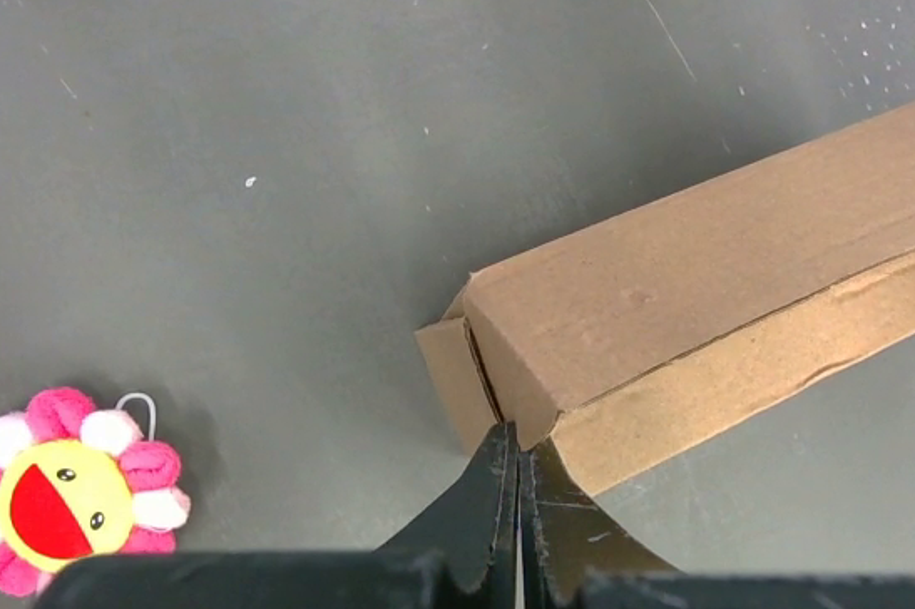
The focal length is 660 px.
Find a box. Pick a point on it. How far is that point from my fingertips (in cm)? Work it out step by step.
Where the fingertips would meet: at (519, 441), depth ≈ 14.9 cm
Box: at (631, 338), depth ≈ 13.9 cm
Ahead = object depth - fingertip depth = 13.9 - 14.9 = -1.0 cm
Right of the fingertips ≈ 2.4 cm
Down from the fingertips ≈ -2.3 cm
Straight-line distance = √(ahead² + right² + down²) = √((-1.0)² + 2.4² + (-2.3)²) = 3.5 cm
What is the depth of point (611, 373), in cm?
13.3
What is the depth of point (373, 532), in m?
0.234
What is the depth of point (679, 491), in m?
0.267
